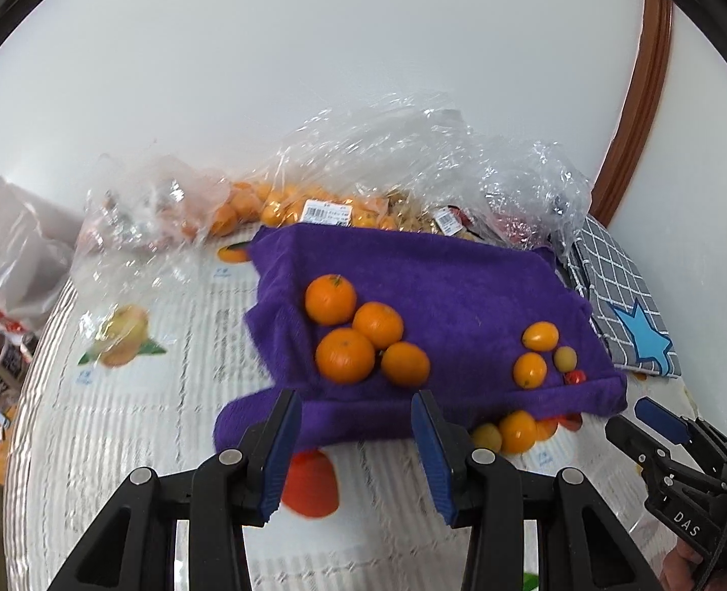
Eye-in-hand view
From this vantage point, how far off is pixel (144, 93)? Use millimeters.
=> roughly 272 mm
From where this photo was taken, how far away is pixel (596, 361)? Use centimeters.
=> roughly 26.4 cm
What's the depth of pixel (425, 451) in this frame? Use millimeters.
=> roughly 89 mm
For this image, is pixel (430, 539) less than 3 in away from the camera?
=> no
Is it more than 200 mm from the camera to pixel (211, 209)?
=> yes
